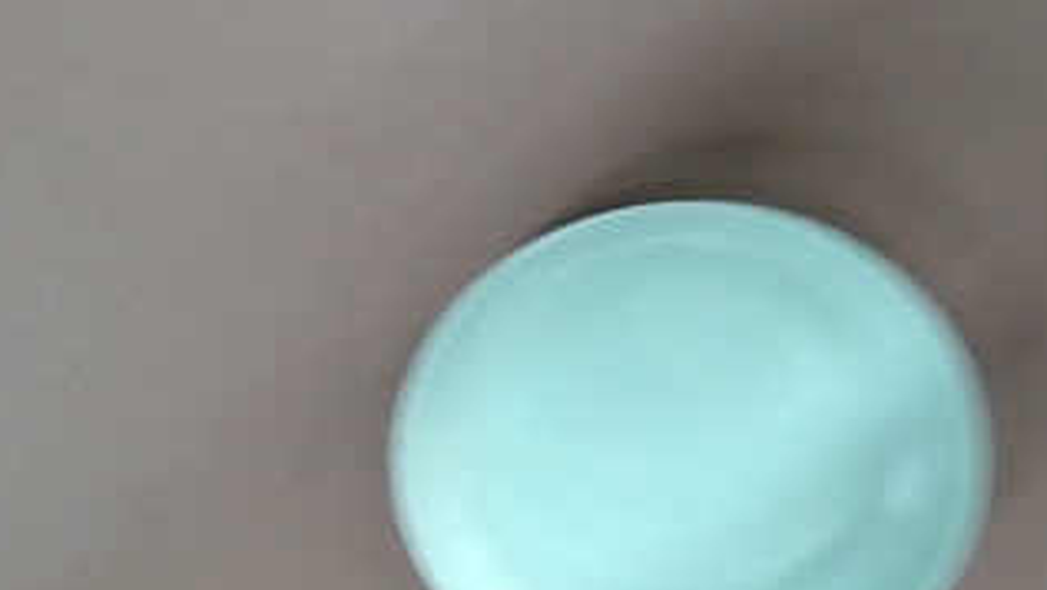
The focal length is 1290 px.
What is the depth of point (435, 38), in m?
0.405
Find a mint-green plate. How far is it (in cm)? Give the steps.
Position in the image: (694, 455)
Edges: (392, 459), (989, 459)
Size in pixels = 989 − 392 = 597 px
Real size ≈ 20.3 cm
Depth = focal length × real size ÷ size in pixels = 1290 × 20.3 ÷ 597 = 43.9 cm
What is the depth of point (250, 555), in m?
0.492
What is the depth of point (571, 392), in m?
0.447
